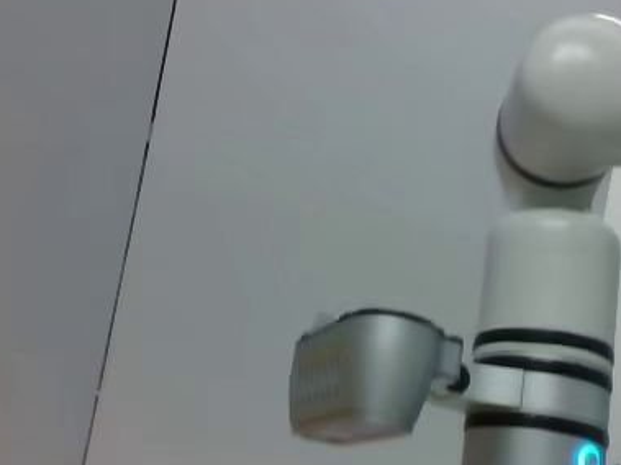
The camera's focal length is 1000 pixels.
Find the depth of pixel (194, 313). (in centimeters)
Its depth is about 85.7 cm.
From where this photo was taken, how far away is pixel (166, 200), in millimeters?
That's 877 mm.
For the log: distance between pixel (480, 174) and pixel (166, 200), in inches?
About 10.7 in, straight-line.
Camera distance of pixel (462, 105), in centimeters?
Maybe 83.9 cm.
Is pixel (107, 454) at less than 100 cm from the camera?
Yes.
